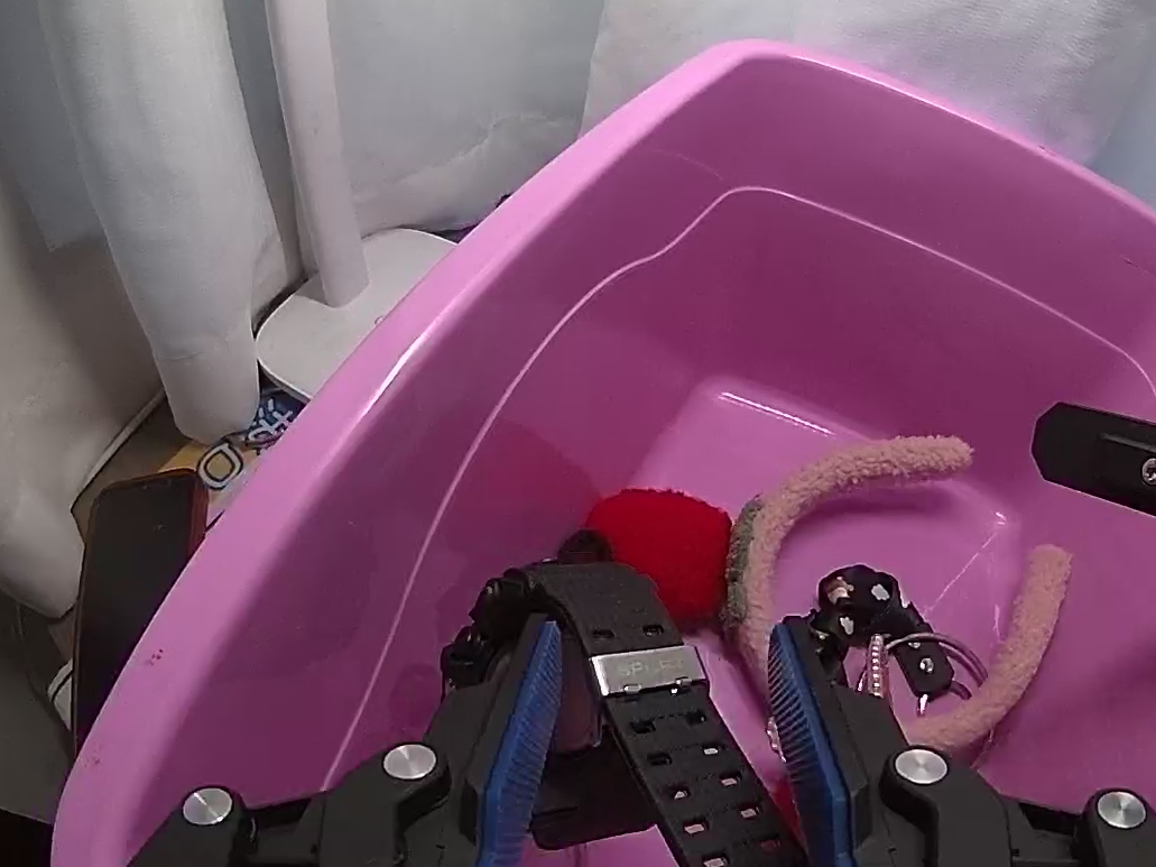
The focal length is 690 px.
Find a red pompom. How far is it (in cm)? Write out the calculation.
Pixel: (660, 541)
Edges: (622, 490), (727, 592)
Span in the image = sqrt((727 - 622)^2 + (592 - 490)^2) = 146 px
Real span ≈ 6.1 cm
Depth = focal length * real span / span in the image = 690 * 6.1 / 146 = 28.8 cm
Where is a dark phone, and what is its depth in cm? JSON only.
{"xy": [128, 563], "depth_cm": 26.4}
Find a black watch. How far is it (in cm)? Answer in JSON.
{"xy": [655, 675], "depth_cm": 11.7}
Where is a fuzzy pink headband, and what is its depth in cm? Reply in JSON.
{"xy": [850, 472], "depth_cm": 32.1}
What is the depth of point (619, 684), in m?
0.114
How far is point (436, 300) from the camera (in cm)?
13.5
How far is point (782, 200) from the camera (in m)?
0.285
